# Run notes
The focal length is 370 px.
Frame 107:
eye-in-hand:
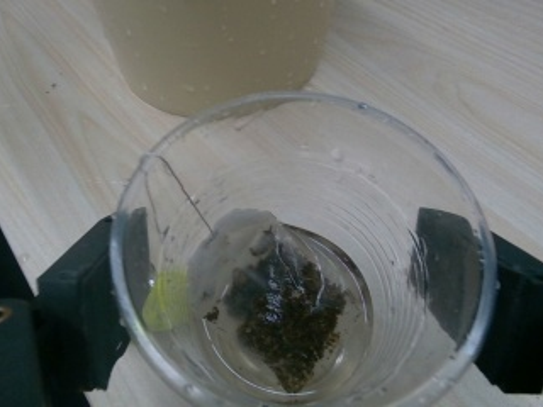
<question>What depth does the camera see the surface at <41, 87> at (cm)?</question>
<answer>Roughly 22.4 cm.</answer>
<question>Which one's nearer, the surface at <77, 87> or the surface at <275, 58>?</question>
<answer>The surface at <275, 58> is nearer.</answer>
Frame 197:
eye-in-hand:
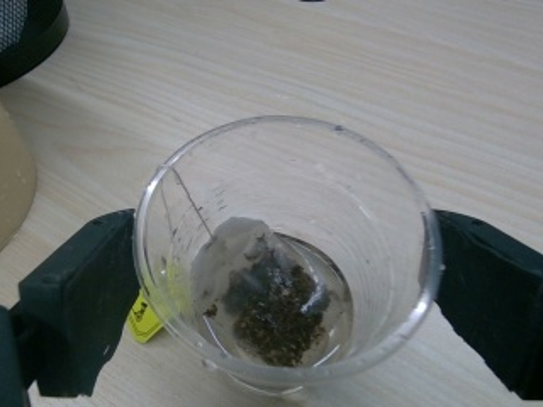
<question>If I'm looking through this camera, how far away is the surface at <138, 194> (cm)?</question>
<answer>Roughly 20.6 cm.</answer>
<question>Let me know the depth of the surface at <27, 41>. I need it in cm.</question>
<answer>About 26.5 cm from the camera.</answer>
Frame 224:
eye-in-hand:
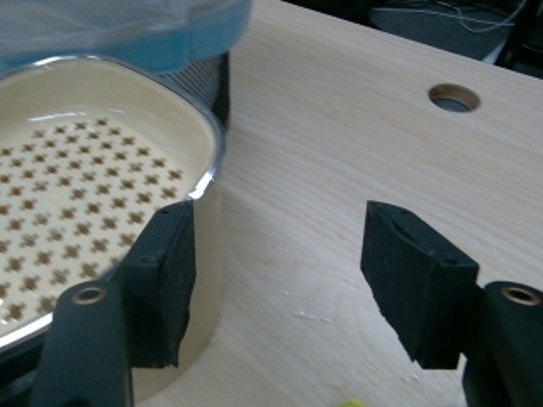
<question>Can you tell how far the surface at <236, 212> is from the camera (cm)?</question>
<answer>28.8 cm, roughly.</answer>
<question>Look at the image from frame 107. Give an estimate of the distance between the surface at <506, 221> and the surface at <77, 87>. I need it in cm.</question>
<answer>Close to 25.3 cm.</answer>
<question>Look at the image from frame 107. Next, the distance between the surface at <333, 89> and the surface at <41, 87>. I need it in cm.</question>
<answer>Somewhere around 18.4 cm.</answer>
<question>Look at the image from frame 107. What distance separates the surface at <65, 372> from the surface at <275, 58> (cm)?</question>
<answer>Around 17.1 cm, point to point.</answer>
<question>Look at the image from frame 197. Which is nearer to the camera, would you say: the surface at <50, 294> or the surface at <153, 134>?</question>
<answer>Pretty sure it's the surface at <50, 294>.</answer>
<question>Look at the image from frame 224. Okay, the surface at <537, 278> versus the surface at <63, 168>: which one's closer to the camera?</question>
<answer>The surface at <63, 168> is in front.</answer>
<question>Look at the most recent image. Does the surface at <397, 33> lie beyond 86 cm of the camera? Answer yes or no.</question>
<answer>yes</answer>
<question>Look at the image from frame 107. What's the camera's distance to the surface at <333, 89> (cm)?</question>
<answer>That's 23.0 cm.</answer>
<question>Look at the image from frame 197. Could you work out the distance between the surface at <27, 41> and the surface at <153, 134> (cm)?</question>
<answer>It comes to 13.6 cm.</answer>
